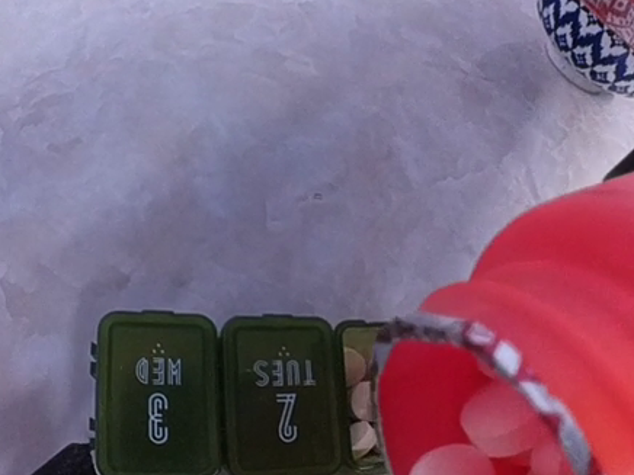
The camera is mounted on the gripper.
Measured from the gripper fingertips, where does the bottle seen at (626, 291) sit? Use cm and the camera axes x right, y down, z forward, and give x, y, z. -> 2.4, -4.5, -5.9
